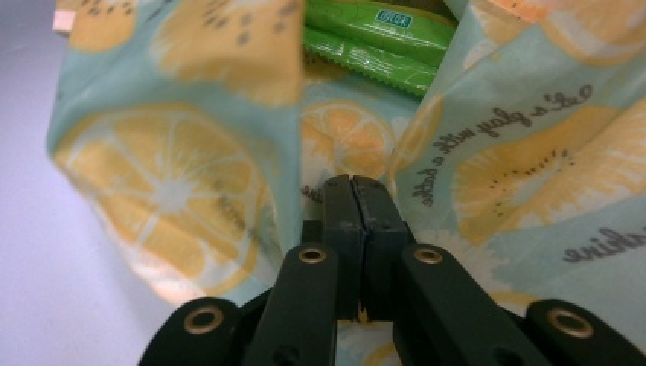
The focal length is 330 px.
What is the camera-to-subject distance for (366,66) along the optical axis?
12.3 cm

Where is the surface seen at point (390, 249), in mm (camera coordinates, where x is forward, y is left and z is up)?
(75, -15, -15)

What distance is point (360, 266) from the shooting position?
0.078 meters

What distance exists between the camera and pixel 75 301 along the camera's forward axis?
0.349 feet

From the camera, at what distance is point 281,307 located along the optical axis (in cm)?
5.6

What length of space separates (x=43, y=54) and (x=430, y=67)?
17.1cm

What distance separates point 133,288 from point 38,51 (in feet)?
0.413

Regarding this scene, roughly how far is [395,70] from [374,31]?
0.054 feet

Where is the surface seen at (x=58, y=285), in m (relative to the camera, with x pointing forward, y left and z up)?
(0.109, 0.087, -0.034)

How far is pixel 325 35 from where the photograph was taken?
0.127 m

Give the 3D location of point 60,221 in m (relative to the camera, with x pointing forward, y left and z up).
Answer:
(0.118, 0.094, -0.014)

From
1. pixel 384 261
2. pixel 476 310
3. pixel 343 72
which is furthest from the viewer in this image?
pixel 343 72

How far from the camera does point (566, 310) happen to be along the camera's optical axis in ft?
0.190

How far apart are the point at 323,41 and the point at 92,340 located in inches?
5.03

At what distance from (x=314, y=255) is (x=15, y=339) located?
10.4cm

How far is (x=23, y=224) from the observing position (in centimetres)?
11.8

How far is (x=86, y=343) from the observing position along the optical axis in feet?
0.332

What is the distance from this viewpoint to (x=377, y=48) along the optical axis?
0.123 metres

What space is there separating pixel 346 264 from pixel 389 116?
61 millimetres

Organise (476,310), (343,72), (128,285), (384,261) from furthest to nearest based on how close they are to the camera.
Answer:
1. (343,72)
2. (128,285)
3. (384,261)
4. (476,310)

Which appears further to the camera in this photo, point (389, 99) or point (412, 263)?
point (389, 99)

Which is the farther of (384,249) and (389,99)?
(389,99)

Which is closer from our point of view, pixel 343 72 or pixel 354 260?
pixel 354 260
